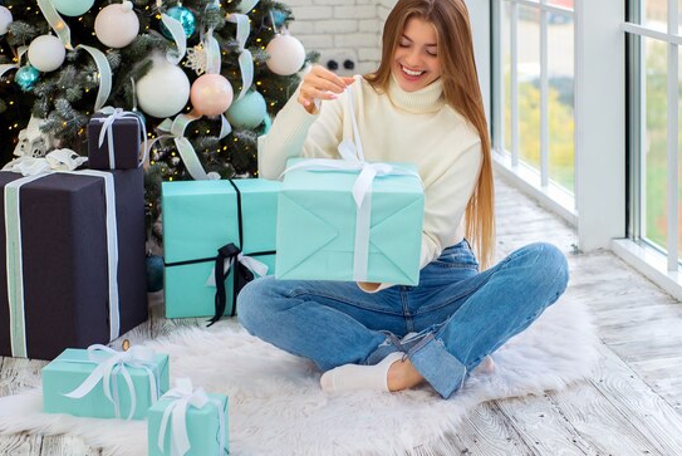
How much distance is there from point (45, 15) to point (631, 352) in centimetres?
179

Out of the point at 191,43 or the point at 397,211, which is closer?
the point at 397,211

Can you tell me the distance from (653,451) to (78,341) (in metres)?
1.38

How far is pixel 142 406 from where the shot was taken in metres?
2.62

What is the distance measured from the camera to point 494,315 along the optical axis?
2.67 m

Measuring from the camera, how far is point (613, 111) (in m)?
3.87

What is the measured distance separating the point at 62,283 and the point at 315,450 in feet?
2.88

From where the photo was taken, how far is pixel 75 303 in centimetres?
303

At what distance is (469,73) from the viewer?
2.71 m

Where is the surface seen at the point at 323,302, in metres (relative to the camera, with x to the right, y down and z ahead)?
(-0.04, 0.17, 2.83)

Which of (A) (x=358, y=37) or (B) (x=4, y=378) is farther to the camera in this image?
(A) (x=358, y=37)

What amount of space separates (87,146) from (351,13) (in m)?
2.67

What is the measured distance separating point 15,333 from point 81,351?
1.28ft

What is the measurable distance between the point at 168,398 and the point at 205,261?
3.29 ft

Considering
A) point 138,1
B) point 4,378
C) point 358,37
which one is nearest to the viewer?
point 4,378

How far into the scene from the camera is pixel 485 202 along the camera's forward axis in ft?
9.31

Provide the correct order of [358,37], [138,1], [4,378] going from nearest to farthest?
[4,378]
[138,1]
[358,37]

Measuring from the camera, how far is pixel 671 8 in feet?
11.5

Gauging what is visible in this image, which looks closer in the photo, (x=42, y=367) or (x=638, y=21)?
(x=42, y=367)

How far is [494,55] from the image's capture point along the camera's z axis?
17.2 feet

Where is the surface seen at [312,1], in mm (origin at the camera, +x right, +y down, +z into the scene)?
(-135, -1055, 5922)

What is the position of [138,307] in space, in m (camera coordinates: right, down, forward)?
(-0.53, 0.21, 3.34)

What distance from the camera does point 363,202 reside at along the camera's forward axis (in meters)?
2.43
